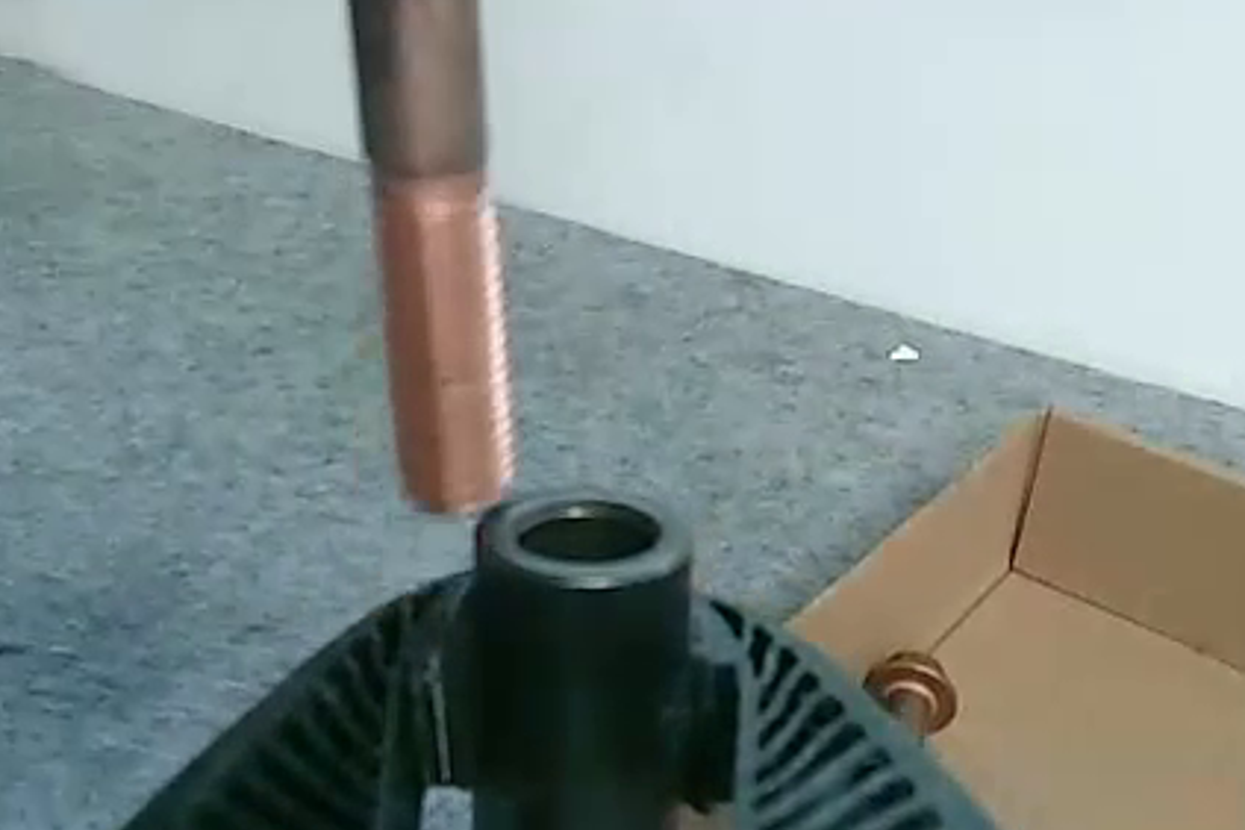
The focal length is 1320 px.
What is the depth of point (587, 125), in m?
0.549
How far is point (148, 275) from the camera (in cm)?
50.1
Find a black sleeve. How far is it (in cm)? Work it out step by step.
Location: (572, 757)
Edge pixels: (437, 716), (693, 716)
Span in pixels = 693 - 437 = 256 px
Actual span ≈ 2.2 cm
Distance = focal length * actual span / span in pixels = 1320 * 2.2 / 256 = 11.3 cm
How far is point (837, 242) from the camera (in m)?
0.514
